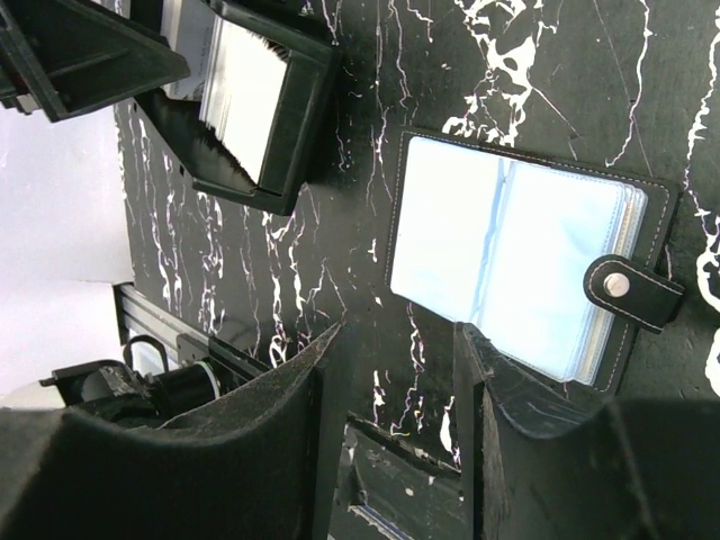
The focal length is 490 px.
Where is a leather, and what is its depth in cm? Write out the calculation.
Position in the image: (648, 304)
Edges: (587, 270), (675, 313)
Size in pixels = √((675 - 587)² + (313 - 270)²) = 98 px
True size ≈ 4.0 cm
Depth = focal length · true size / size in pixels = 490 · 4.0 / 98 = 20.0 cm
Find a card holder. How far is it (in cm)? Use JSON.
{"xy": [510, 218], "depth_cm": 24.1}
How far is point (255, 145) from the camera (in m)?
0.33
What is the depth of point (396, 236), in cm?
30.8
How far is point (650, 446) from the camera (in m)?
0.03
